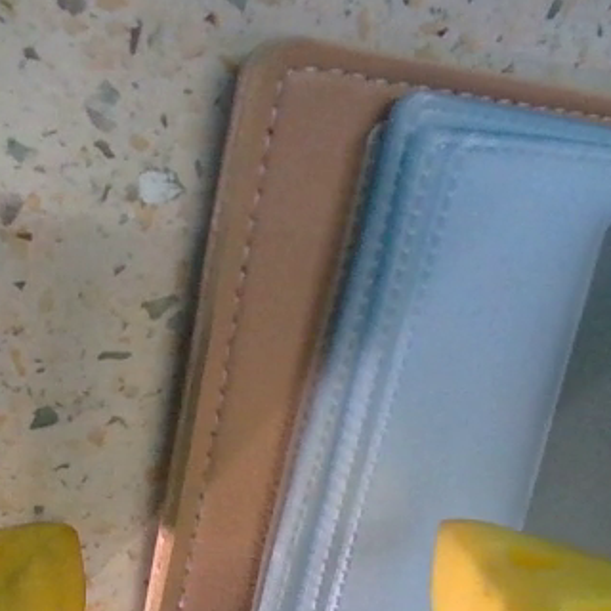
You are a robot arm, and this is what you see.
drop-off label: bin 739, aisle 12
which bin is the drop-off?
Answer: Bin 739
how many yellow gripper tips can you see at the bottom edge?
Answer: Two yellow tips.
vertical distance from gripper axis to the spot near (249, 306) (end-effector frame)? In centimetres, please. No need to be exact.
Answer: 3 centimeters up
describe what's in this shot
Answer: A light blue stitched item with layered edges lies on a brown stitched one on a speckled stone-like surface, with yellow gripper tips at the bottom edge.
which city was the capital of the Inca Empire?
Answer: Cusco was the capital of the Inca Empire.
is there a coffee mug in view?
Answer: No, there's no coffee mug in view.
